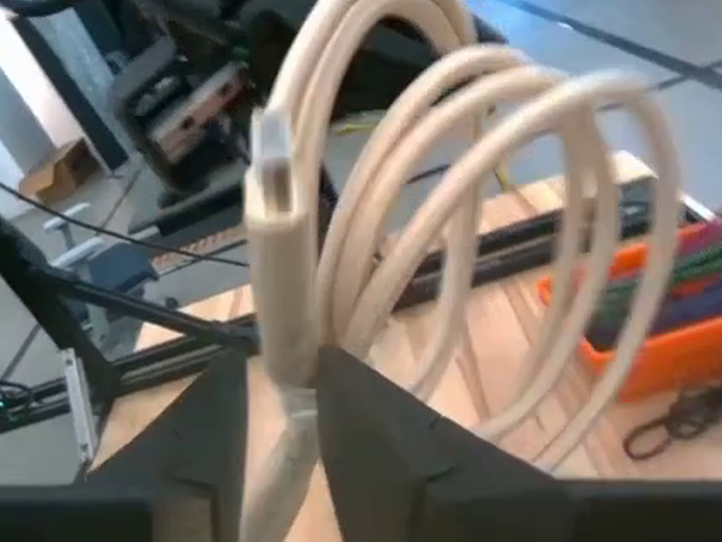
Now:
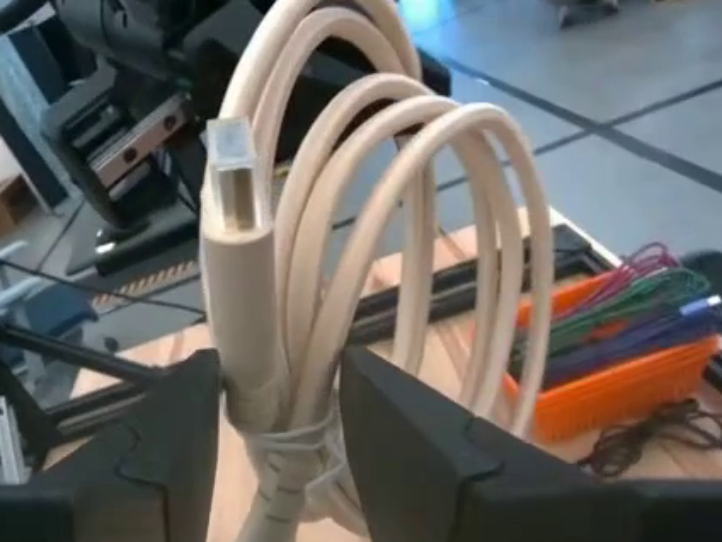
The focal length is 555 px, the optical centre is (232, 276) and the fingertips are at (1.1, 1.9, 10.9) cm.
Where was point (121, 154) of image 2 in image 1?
[179, 122]
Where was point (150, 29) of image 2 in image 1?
out of view
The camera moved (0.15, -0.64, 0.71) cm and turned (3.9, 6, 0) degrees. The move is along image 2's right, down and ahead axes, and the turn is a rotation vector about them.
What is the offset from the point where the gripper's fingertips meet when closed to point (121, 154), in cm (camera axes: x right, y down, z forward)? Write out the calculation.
Match in image 1: (179, 122)
Lens distortion: small
Without the rotation = (179, 122) rotated by (-3.9, -6, 0) degrees = (121, 160)
Shift in y = 160 - 154 = 6 px, too small to triangulate
Estimated depth: about 19.9 cm
Right of the camera = (x - centre x) * depth / focal length = (121 - 232) * 19.9 / 555 = -4.0 cm
Down from the camera = (y - centre y) * depth / focal length = (154 - 276) * 19.9 / 555 = -4.4 cm
Offset = (right, down, depth) - fingertips = (-4.0, -4.4, 19.9) - (1.1, 1.9, 10.9) = (-5.1, -6.3, 9.0) cm
Is that point where the fingertips would close? no
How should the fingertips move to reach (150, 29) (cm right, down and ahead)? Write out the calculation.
Match in image 1: out of view, so can't triangulate
Estimated depth: about 21.4 cm
Right of the camera = (x - centre x) * depth / focal length = (150 - 232) * 21.4 / 555 = -3.2 cm
Down from the camera = (y - centre y) * depth / focal length = (29 - 276) * 21.4 / 555 = -9.5 cm
Offset = (right, down, depth) - fingertips = (-3.2, -9.5, 21.4) - (1.1, 1.9, 10.9) = (-4.3, -11.4, 10.5) cm
Is that point where the fingertips would close? no
